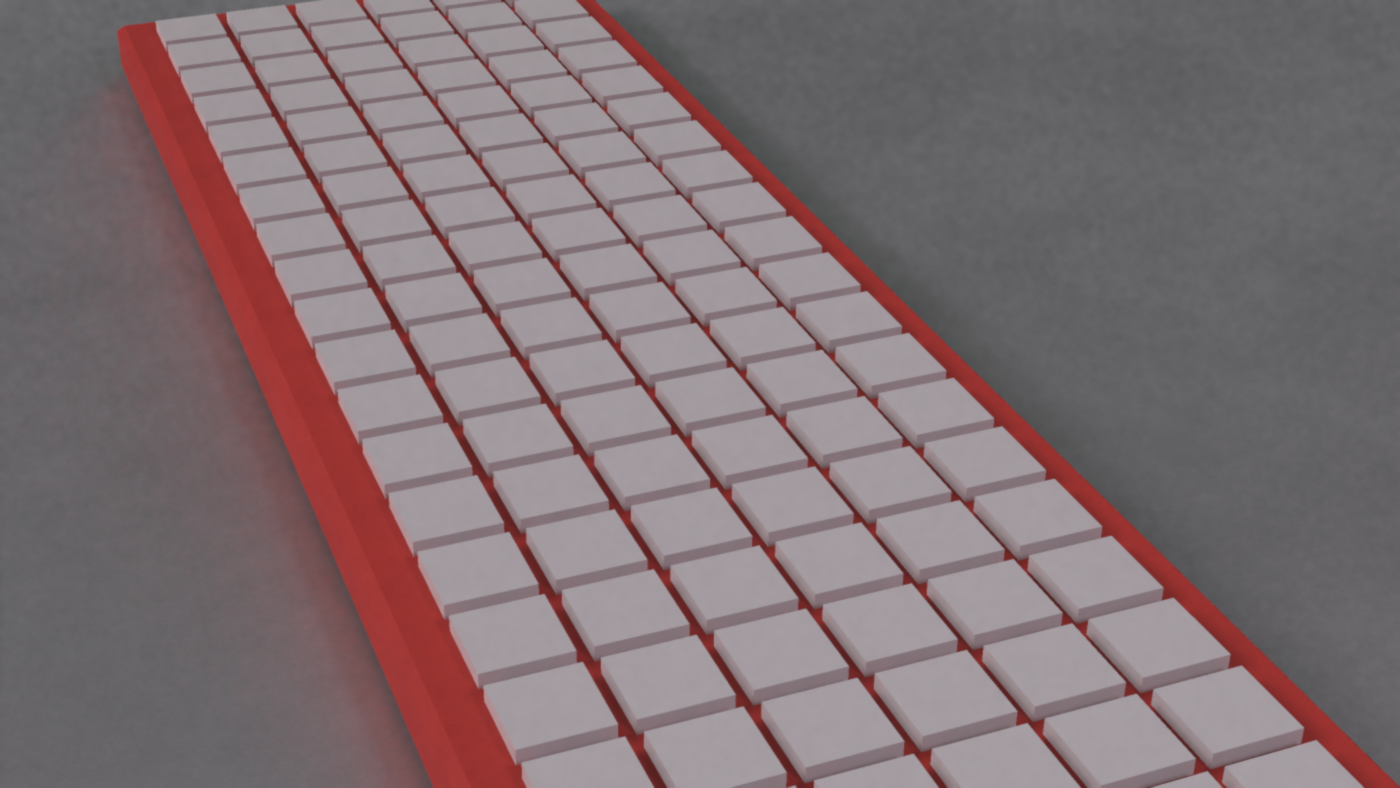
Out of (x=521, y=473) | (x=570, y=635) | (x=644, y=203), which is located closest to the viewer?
(x=570, y=635)

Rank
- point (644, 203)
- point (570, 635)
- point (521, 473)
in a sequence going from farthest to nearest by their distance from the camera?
point (644, 203) > point (521, 473) > point (570, 635)

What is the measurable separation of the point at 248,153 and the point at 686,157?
0.102m

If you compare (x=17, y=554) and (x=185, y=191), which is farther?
(x=185, y=191)

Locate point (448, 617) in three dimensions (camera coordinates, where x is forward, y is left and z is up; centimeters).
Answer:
(33.5, 4.1, -3.6)

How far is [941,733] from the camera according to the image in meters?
0.308

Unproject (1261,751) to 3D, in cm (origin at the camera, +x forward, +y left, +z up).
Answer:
(30.8, -8.3, -5.3)

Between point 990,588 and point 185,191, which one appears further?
point 185,191

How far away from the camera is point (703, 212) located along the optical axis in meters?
0.464

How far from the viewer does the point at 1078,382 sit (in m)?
0.430

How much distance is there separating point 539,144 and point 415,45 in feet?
0.240

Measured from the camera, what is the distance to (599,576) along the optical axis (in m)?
0.343

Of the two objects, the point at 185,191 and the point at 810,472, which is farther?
the point at 185,191

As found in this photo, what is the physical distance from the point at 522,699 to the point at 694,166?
0.196 meters

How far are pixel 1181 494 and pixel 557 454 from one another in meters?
0.119

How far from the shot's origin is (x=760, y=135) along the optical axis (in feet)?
1.765

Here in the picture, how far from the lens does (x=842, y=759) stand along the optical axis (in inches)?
11.92

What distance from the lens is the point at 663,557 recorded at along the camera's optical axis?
34.6 cm

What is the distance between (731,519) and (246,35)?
25.9cm

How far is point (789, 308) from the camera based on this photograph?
1.399ft

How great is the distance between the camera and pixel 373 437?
0.377 meters

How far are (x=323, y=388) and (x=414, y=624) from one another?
0.079 meters

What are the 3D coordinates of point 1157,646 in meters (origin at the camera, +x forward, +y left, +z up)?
(0.326, -0.072, -0.040)
